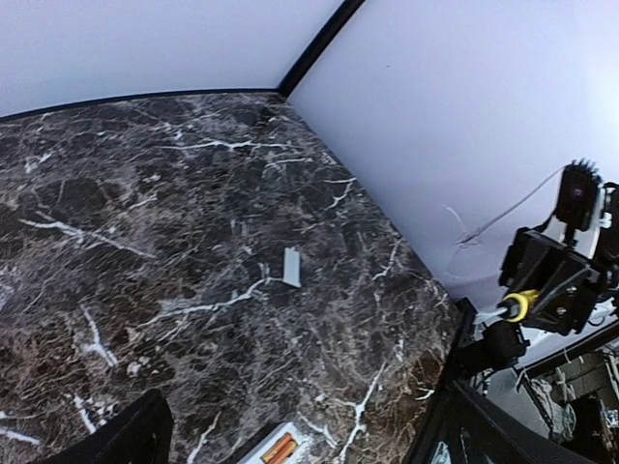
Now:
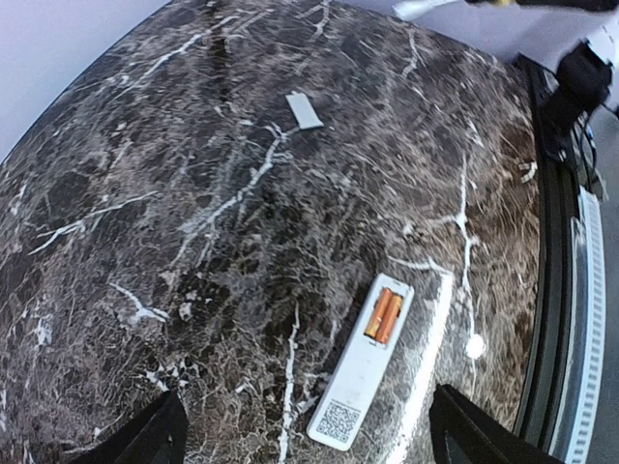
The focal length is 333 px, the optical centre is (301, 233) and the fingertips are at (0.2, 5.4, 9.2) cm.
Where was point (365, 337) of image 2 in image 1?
[260, 460]
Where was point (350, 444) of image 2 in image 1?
out of view
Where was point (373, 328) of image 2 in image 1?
[268, 456]
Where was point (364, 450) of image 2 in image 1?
out of view
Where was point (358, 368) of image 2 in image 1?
out of view
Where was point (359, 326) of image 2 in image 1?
[259, 450]
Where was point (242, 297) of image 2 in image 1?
[182, 384]
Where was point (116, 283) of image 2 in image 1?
[86, 309]
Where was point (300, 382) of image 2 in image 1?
out of view
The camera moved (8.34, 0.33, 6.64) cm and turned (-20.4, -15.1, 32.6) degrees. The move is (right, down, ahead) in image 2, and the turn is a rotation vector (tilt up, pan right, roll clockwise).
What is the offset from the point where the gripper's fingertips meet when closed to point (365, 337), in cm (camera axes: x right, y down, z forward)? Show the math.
Match in image 1: (260, 460)
Lens distortion: too large to triangulate
Estimated depth ≈ 25.6 cm
Right of the camera ≈ 5.1 cm
Down from the camera ≈ 8.4 cm
Offset = (right, down, depth) - fingertips = (5.1, 8.4, 25.6) - (0.2, 5.4, 9.2) = (4.9, 3.0, 16.4) cm
Between the fingers? no
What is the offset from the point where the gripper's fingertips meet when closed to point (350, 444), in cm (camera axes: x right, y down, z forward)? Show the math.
Match in image 1: out of view, so can't triangulate
Estimated depth ≈ 21.5 cm
Right of the camera ≈ 3.7 cm
Down from the camera ≈ 16.0 cm
Offset = (right, down, depth) - fingertips = (3.7, 16.0, 21.5) - (0.2, 5.4, 9.2) = (3.5, 10.6, 12.3) cm
Between the fingers? no
